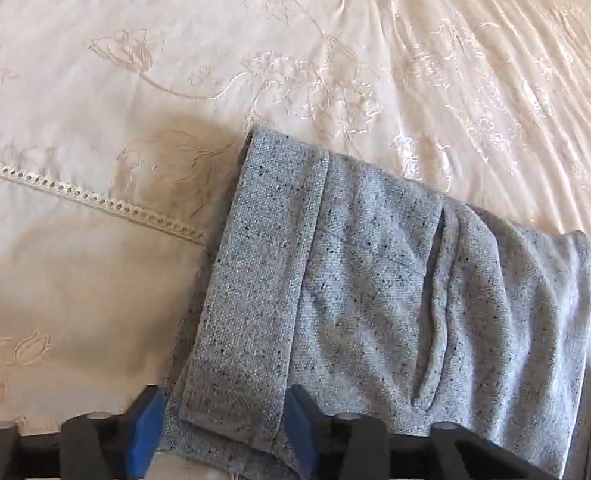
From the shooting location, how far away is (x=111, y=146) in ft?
0.731

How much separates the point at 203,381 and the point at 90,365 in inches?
2.10

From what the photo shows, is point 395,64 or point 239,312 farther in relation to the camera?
point 395,64

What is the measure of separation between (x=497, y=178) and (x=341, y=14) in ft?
0.635

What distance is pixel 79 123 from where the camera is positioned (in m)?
0.222

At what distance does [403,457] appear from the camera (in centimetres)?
9.0

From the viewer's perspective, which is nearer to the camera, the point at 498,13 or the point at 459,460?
the point at 459,460

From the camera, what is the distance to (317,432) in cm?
9.4

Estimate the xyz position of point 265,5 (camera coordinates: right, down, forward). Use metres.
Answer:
(-0.017, -0.186, 0.314)

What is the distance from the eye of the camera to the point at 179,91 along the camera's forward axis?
0.252 metres

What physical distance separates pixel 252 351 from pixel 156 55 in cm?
19.6

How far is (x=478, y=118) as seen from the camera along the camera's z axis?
37.9 centimetres

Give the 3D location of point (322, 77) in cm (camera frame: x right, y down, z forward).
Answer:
(2.1, -11.5, 29.8)

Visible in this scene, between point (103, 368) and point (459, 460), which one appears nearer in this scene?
point (459, 460)

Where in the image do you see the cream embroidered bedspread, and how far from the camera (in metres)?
(44, 82), 0.226 metres

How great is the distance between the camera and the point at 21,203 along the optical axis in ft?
0.632

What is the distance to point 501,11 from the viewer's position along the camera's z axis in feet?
1.963

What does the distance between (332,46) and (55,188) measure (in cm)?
23.2
